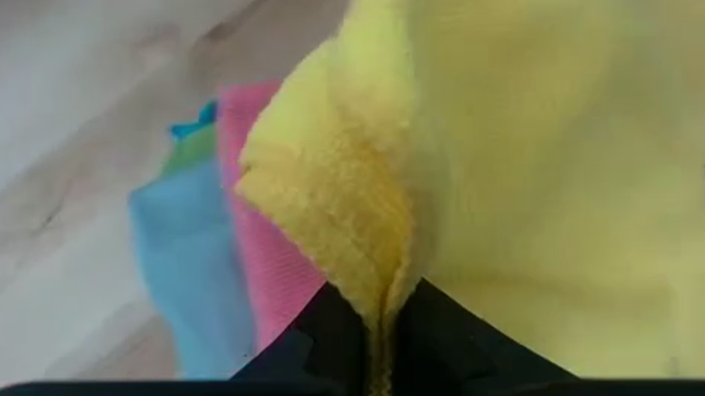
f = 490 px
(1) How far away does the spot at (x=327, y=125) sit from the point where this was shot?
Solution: The camera is 95 millimeters from the spot at (x=327, y=125).
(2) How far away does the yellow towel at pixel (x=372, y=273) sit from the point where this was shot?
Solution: The camera is 90 millimeters from the yellow towel at pixel (x=372, y=273).
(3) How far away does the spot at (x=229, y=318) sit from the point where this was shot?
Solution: The camera is 171 millimeters from the spot at (x=229, y=318).
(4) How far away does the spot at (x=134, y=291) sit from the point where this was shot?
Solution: The camera is 236 millimeters from the spot at (x=134, y=291).
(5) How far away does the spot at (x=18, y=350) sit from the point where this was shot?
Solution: The camera is 229 millimeters from the spot at (x=18, y=350).
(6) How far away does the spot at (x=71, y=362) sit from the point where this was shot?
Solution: The camera is 230 millimeters from the spot at (x=71, y=362).
